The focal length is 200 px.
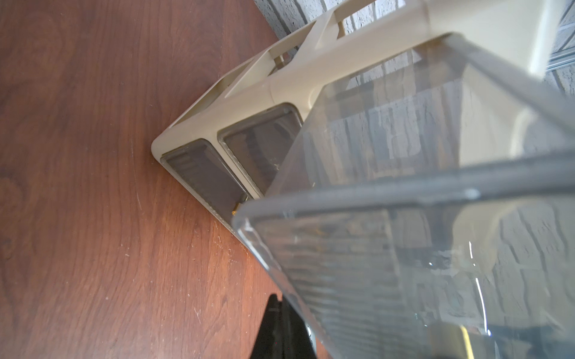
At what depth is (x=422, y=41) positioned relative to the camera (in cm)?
8.9

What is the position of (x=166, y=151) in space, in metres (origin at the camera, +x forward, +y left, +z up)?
(0.170, 0.099, 0.026)

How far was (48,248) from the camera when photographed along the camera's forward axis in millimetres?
129

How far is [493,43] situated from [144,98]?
9.66 inches

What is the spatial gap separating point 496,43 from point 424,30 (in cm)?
2.9

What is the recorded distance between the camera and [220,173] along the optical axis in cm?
16.8

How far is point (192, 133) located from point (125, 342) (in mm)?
159

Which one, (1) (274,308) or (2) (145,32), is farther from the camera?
(2) (145,32)

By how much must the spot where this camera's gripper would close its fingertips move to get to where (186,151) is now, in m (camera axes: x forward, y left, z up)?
(0.068, 0.078, 0.075)

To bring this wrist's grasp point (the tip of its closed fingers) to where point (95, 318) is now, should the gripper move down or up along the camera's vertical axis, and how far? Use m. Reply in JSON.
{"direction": "down", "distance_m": 0.039}

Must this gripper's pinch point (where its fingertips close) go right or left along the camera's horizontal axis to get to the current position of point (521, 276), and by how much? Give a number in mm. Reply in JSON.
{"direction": "right", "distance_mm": 68}

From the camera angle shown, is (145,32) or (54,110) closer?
(54,110)

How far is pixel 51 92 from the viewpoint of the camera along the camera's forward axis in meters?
0.14

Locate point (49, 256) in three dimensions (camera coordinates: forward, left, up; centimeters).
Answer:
(12.9, 15.0, -4.4)

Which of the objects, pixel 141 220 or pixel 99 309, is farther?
pixel 141 220

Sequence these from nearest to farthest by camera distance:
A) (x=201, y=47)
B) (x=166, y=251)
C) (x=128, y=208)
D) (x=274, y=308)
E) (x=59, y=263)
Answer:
(x=274, y=308) < (x=59, y=263) < (x=128, y=208) < (x=166, y=251) < (x=201, y=47)

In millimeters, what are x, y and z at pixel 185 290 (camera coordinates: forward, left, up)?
(200, 97, -99)

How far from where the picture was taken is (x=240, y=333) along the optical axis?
0.827 ft

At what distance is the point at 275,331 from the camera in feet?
0.23

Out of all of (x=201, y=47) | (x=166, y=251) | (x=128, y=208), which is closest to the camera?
(x=128, y=208)

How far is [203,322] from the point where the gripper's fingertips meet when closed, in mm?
168

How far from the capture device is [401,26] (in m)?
0.09

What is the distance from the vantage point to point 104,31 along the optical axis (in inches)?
6.76

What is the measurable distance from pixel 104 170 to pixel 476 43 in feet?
0.78

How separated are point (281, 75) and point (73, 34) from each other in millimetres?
171

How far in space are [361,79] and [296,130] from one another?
0.04m

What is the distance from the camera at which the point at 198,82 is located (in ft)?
0.82
